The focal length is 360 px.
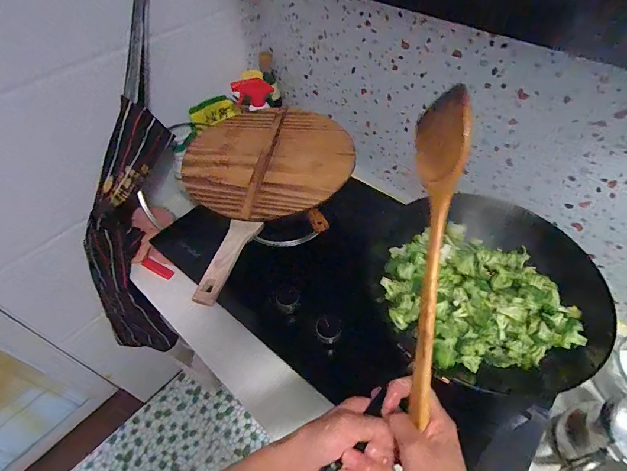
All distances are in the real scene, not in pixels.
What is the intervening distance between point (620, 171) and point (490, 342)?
0.36 m

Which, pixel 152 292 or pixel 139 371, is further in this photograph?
pixel 139 371

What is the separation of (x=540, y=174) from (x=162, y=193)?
2.651ft

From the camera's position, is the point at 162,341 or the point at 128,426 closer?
the point at 162,341

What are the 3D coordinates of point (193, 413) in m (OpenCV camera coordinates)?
(-0.493, 0.727, 1.456)

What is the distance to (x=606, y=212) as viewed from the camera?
2.004 feet

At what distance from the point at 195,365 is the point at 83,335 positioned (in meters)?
0.49

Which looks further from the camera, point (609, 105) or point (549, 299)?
point (609, 105)

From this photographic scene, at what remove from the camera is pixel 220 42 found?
0.89m

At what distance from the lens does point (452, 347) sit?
1.557 feet

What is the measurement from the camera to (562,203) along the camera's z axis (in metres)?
0.66

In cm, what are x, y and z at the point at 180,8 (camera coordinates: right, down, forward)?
(-28.7, -48.8, 76.5)

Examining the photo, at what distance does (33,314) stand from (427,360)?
1180mm

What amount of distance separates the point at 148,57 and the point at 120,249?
0.42 m

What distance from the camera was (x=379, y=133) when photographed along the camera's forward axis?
869 mm

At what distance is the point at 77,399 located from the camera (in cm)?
135.2

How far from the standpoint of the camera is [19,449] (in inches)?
50.60

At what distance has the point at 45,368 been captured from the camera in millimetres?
1169

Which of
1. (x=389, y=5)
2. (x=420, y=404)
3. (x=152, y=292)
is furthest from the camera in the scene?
(x=152, y=292)

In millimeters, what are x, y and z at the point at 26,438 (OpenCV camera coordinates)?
(-1033, 730, 1282)

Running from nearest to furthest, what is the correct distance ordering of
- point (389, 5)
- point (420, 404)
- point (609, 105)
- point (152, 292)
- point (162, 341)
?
point (420, 404), point (609, 105), point (389, 5), point (152, 292), point (162, 341)

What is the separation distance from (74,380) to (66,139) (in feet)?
2.79

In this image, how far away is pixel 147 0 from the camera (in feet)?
2.26
